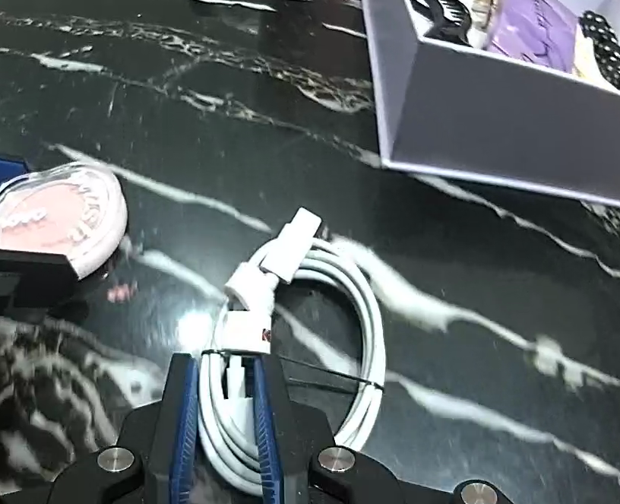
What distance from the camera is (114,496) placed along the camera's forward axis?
0.064m

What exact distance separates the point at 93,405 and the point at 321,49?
0.204 m

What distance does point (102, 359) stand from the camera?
0.421 ft

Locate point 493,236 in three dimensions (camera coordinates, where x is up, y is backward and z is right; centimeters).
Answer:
(0.6, -17.1, 7.1)

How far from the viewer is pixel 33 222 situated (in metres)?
0.141

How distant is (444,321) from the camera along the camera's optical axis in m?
0.148

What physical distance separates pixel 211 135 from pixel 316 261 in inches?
3.14

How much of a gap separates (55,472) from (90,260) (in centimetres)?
6.8

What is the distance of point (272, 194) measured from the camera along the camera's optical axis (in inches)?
6.77

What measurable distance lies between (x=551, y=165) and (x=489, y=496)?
0.146 m

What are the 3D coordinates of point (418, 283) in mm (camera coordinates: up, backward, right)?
(-10, -156, 37)

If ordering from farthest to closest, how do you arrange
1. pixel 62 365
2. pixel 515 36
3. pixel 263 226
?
pixel 515 36, pixel 263 226, pixel 62 365

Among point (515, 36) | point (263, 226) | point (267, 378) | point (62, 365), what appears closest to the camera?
point (267, 378)

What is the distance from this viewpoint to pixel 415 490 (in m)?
0.076

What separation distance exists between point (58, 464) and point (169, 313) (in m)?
0.058

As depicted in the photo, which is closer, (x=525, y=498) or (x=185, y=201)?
(x=525, y=498)

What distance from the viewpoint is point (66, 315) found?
135 mm

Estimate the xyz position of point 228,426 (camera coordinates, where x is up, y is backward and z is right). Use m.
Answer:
(-0.043, -0.108, -0.019)

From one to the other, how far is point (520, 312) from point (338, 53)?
160 millimetres

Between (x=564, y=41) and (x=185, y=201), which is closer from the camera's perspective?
(x=185, y=201)

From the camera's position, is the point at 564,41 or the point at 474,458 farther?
the point at 564,41

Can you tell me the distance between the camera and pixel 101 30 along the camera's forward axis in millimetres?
238

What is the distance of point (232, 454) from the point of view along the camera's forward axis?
10.8 centimetres
